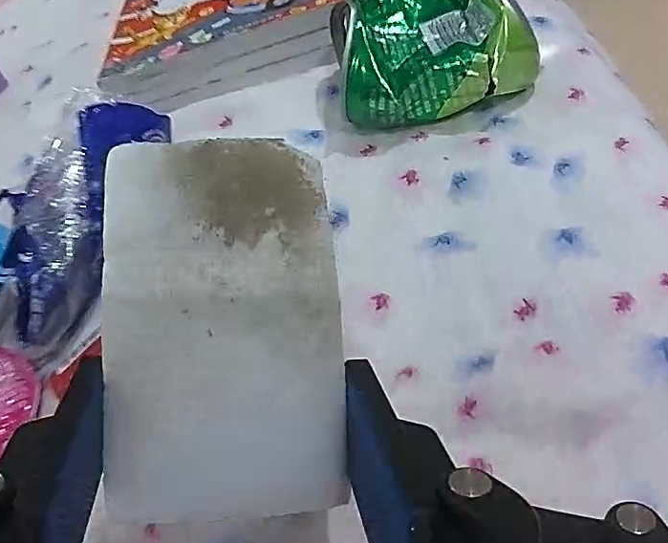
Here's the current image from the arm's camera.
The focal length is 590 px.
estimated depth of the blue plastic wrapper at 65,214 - 20.1 centimeters
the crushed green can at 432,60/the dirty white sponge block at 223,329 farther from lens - The crushed green can
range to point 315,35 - 27.1 centimeters
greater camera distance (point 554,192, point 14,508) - Point 554,192
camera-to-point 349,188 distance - 22.1 centimeters
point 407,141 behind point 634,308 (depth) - 7.3 centimeters
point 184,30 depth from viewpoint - 28.9 centimeters
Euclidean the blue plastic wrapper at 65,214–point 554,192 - 17.5 centimeters
